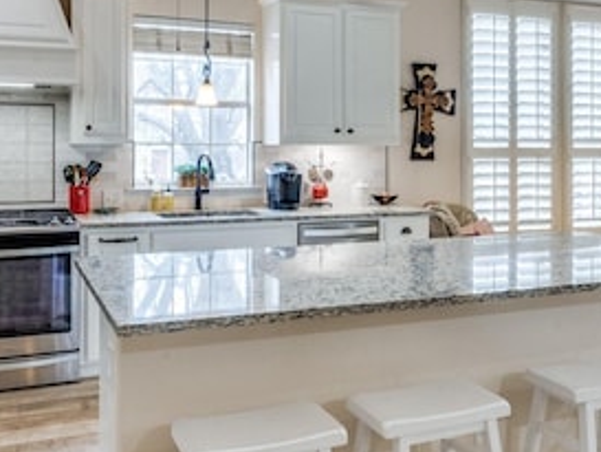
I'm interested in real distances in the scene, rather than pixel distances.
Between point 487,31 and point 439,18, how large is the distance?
47cm

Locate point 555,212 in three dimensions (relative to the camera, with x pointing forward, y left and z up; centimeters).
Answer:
(630, -231, 15)

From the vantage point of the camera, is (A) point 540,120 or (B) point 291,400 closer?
(B) point 291,400

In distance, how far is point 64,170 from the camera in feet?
15.0

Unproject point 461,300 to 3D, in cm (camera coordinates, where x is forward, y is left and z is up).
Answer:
(219, -50, -22)

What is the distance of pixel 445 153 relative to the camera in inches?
228

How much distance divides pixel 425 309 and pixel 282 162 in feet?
9.64

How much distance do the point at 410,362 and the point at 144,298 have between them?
0.97 m

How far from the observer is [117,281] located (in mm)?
2308

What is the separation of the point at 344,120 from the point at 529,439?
2872 millimetres

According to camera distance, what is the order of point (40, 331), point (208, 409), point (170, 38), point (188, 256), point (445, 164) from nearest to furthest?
point (208, 409) → point (188, 256) → point (40, 331) → point (170, 38) → point (445, 164)

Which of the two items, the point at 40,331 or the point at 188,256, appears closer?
the point at 188,256

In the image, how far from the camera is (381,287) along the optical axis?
7.48 ft

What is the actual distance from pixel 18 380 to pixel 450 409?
9.20 ft

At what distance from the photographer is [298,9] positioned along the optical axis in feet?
15.4

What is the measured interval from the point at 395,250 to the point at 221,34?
2.67 meters

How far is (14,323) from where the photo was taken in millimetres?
3923

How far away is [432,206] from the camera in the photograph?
5.47 metres

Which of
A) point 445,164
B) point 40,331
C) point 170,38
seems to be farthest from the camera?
point 445,164

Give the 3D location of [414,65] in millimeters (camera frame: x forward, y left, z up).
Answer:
(5559, -952, 1352)

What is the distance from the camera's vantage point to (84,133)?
428 centimetres

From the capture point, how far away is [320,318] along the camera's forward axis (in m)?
2.24

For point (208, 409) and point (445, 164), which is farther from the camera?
point (445, 164)
